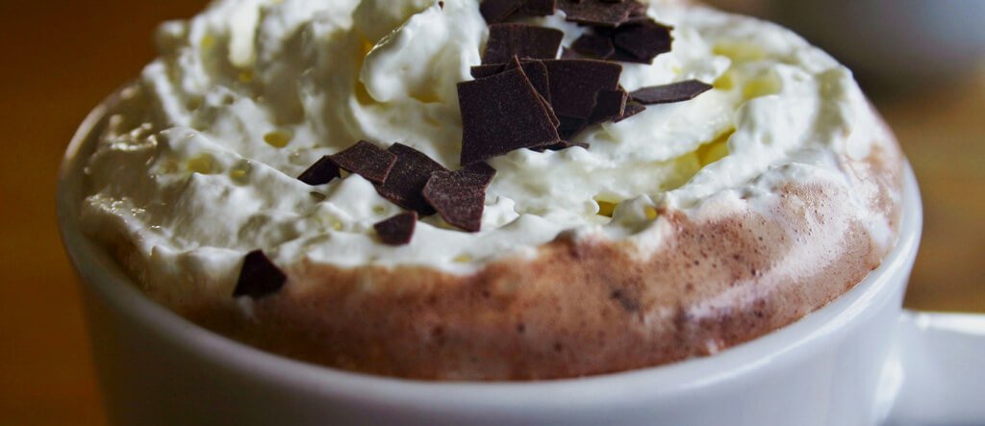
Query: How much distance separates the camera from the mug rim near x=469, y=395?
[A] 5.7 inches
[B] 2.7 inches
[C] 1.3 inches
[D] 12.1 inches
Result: [A] 5.7 inches
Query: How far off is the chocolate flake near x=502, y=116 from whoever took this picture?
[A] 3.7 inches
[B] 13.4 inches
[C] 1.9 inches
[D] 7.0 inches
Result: [D] 7.0 inches
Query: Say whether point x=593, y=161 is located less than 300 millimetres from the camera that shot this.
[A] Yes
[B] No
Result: [A] Yes
